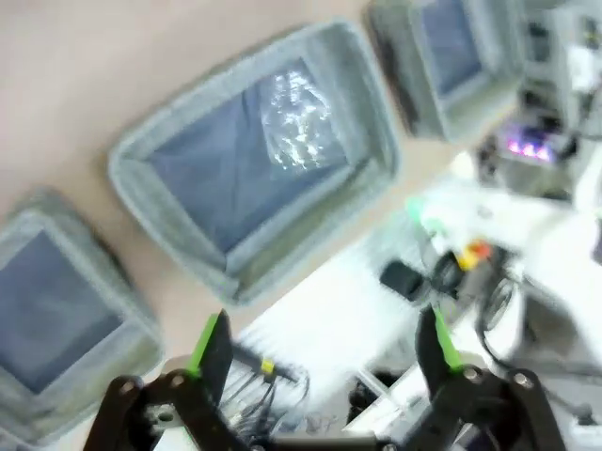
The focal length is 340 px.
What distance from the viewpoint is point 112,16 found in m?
0.259

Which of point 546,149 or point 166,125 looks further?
point 546,149

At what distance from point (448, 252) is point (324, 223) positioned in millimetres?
604

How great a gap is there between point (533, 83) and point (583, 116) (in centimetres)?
36.6

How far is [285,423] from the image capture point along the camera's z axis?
2.590ft

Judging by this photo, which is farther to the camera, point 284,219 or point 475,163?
point 475,163

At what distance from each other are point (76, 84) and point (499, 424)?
0.405 metres

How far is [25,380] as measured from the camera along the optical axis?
319mm

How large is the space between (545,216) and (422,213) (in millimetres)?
297

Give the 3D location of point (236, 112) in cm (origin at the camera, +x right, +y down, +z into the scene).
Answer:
(-7.5, -13.3, 36.1)

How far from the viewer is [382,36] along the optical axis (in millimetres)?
392

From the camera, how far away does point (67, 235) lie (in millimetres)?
253

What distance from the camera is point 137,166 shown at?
0.318 meters

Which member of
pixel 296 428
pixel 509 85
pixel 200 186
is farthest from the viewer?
pixel 296 428

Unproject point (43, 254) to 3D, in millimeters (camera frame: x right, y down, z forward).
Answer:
(-288, 25, 301)

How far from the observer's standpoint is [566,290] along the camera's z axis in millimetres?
460

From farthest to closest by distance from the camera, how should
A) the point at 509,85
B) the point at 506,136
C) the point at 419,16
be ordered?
the point at 506,136, the point at 509,85, the point at 419,16

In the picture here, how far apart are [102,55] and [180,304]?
31.2cm

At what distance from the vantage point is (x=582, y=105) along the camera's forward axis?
126.5cm

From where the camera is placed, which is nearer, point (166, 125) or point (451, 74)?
point (166, 125)

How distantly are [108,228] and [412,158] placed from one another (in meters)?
0.452

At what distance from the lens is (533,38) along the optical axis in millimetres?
1474

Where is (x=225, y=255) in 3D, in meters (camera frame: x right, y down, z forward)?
(-0.097, 0.029, 0.412)
